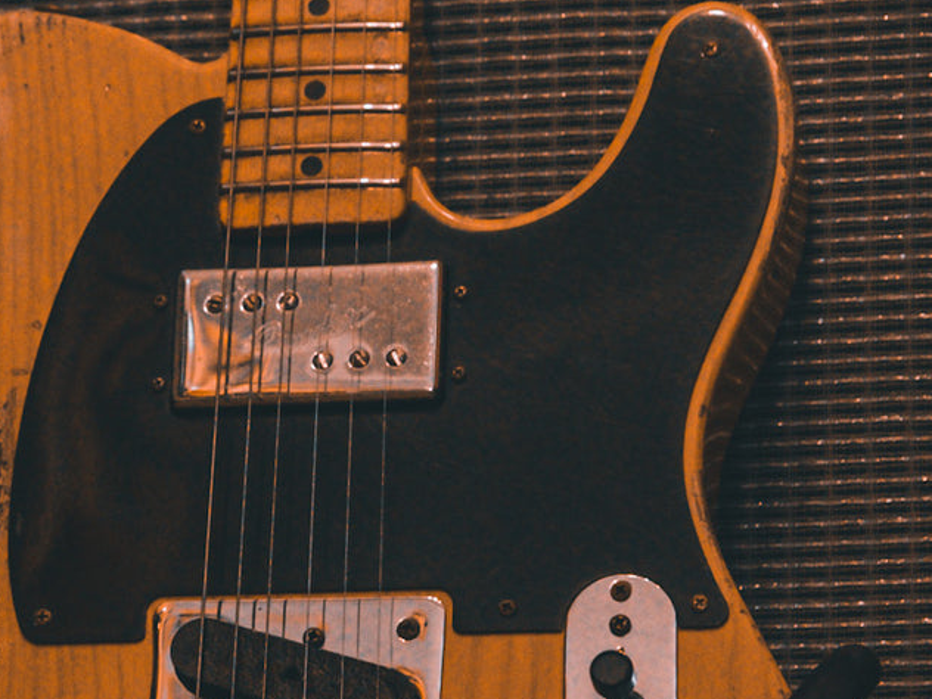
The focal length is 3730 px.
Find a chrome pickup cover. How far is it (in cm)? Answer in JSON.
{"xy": [310, 332], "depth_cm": 112.1}
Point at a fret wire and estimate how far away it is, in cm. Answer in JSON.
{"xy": [323, 70], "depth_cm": 115.9}
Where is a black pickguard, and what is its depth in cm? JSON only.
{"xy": [431, 466], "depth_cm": 110.1}
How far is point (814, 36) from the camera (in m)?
1.175
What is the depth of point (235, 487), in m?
1.113
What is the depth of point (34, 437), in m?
1.133
